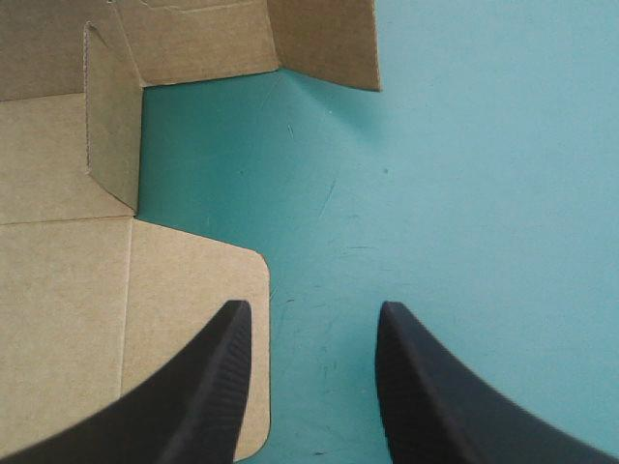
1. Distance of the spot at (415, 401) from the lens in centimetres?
8.6 centimetres
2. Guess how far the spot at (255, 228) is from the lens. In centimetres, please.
32.0 centimetres
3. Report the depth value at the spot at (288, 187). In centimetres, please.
32.6 centimetres
